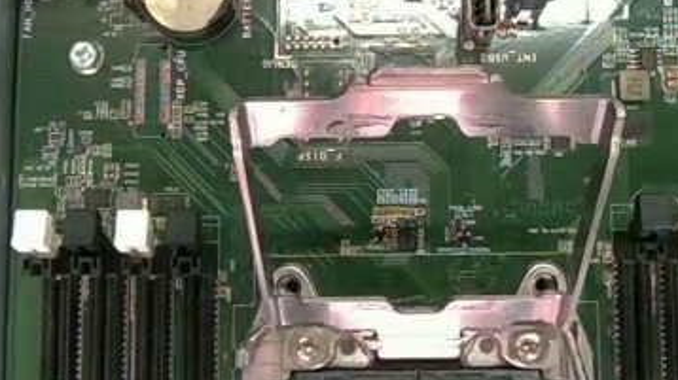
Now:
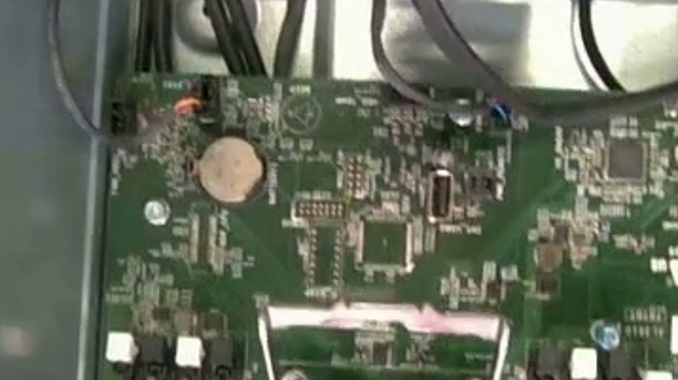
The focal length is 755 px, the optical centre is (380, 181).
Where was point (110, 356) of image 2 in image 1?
[19, 246]
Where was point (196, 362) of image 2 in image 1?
[144, 245]
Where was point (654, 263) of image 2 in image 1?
out of view
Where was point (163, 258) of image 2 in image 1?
[98, 121]
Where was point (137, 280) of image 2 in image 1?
[61, 154]
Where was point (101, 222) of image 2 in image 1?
[9, 75]
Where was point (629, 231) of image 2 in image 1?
out of view
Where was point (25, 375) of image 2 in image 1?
out of view
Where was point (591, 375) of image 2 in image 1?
out of view
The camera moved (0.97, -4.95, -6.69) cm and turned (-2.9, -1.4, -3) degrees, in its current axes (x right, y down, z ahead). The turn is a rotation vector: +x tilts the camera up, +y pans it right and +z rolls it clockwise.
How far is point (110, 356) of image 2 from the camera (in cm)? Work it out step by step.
In image 1: (19, 246)
Lens distortion: small
With the camera's turn undone = (19, 246) rotated by (2.9, 1.4, 3) degrees = (40, 189)
Parallax in y = 189 - 356 = -167 px
Pixels from centre = 189 - 181 = 8 px
Depth = (focal length · move down - pixels from centre · move ahead) / parallax = (755 · (-4.95) - 8 · (-6.69)) / (-167) = (-3737.25 - (-53.52)) / (-167) = -3683.73 / (-167) = 22.1 cm
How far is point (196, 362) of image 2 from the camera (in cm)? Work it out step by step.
In image 1: (144, 245)
Lens distortion: small
With the camera's turn undone = (144, 245) rotated by (2.9, 1.4, 3) degrees = (163, 195)
Parallax in y = 195 - 362 = -167 px
Pixels from centre = 195 - 181 = 14 px
Depth = (focal length · move down - pixels from centre · move ahead) / parallax = (755 · (-4.95) - 14 · (-6.69)) / (-167) = (-3737.25 - (-93.66)) / (-167) = -3643.59 / (-167) = 21.8 cm
